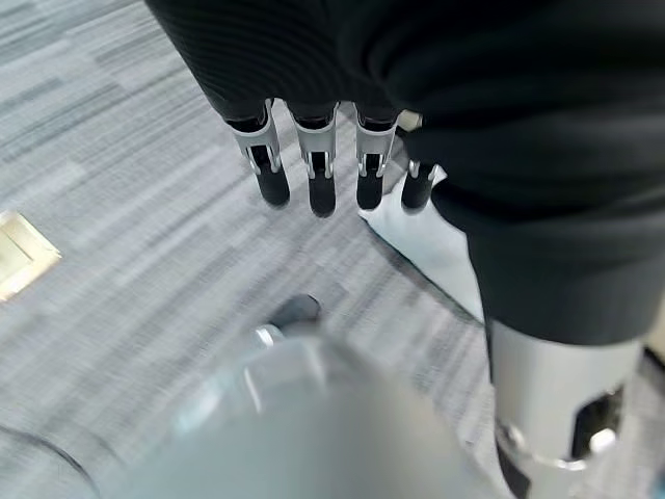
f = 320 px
Operator: Between the surface at [118, 359] and the surface at [254, 56], which is nearer the lens?
Robot: the surface at [254, 56]
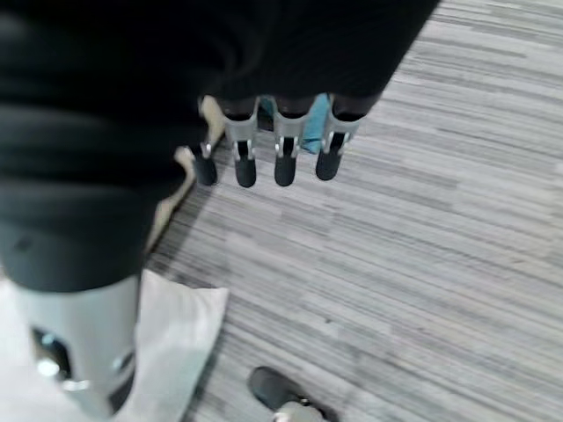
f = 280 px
Operator: Between the surface at [530, 332] and the surface at [539, 201], which is nearer the lens?
Robot: the surface at [530, 332]
